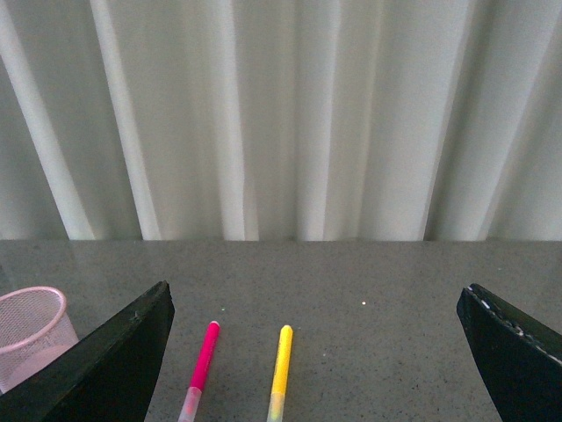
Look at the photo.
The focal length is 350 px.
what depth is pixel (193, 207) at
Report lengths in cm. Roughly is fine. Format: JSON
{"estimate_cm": 66}

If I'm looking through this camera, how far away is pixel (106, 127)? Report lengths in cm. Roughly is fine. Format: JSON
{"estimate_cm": 59}

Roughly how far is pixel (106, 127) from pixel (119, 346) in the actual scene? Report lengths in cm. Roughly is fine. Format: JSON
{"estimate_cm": 61}

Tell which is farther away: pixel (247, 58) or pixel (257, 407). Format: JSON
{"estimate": "pixel (247, 58)"}

